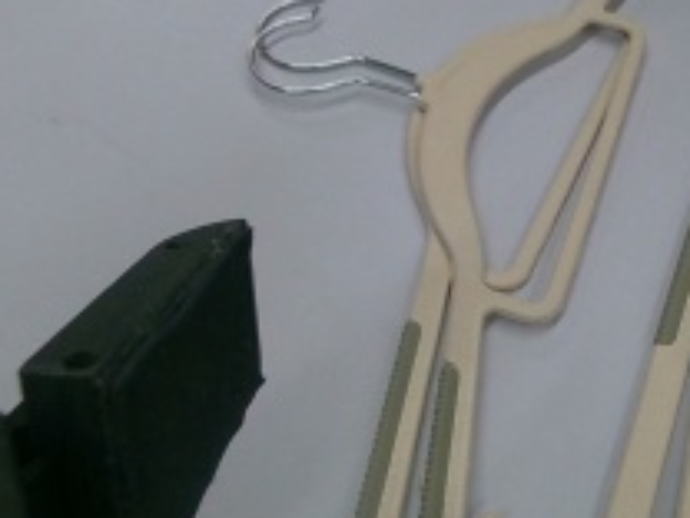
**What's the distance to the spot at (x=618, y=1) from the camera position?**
31.0cm

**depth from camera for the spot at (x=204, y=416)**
8.5cm

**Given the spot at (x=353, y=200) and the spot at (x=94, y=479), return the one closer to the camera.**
the spot at (x=94, y=479)

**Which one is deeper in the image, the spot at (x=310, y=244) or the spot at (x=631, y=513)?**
the spot at (x=310, y=244)

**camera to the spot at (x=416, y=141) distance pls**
27.3cm

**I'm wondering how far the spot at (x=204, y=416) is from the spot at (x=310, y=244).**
17.1cm

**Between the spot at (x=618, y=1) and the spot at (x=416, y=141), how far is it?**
12.8cm

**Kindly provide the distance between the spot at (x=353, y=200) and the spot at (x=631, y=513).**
13.8cm

